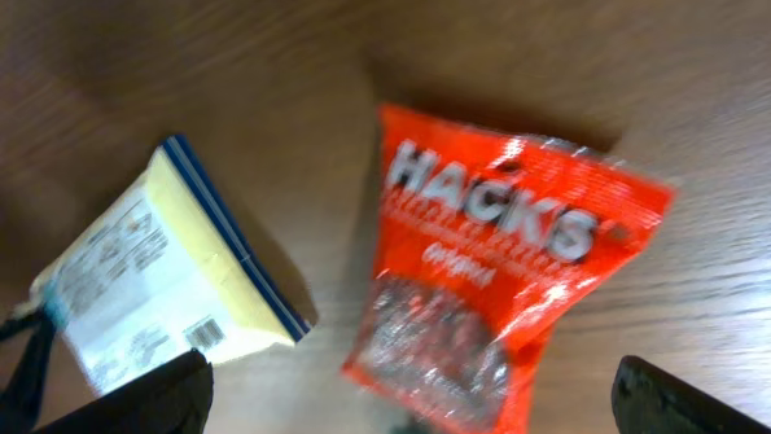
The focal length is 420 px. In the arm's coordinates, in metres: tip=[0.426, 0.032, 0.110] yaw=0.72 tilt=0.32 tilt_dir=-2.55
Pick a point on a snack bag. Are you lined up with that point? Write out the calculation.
Snack bag: pixel (516, 220)
Where the gripper would land: (479, 232)
Offset right in the image ≈ 0.014 m
Offset up in the image ≈ 0.006 m
Image right, in the arm's axes = (cos(yaw), sin(yaw)) = (cos(0.72), sin(0.72)) = (0.752, 0.659)
Image up, in the arm's axes = (-sin(yaw), cos(yaw)) = (-0.659, 0.752)
Move = offset right × image right + offset up × image up = 0.014 × (0.752, 0.659) + 0.006 × (-0.659, 0.752) = (0.007, 0.014) m
Target = tip + move = (0.426, 0.032) + (0.007, 0.014) = (0.433, 0.046) m
Length of the move = √(0.007² + 0.014²) = 0.016 m
Lined up (within 0.02 m)? 0.016 < 0.02, so yes
